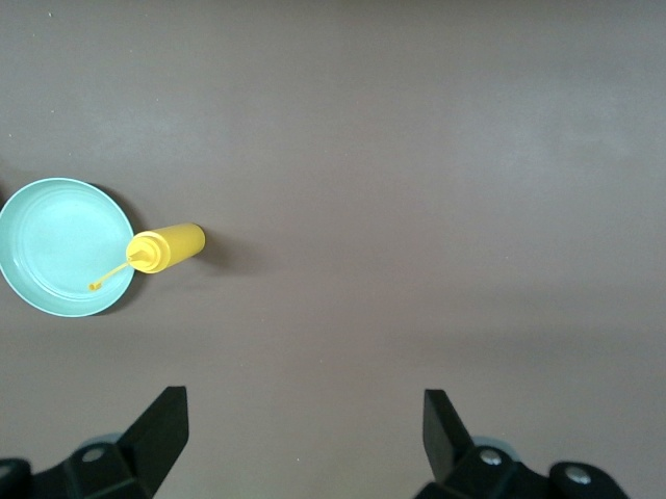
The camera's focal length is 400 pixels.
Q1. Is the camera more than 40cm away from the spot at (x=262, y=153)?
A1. Yep.

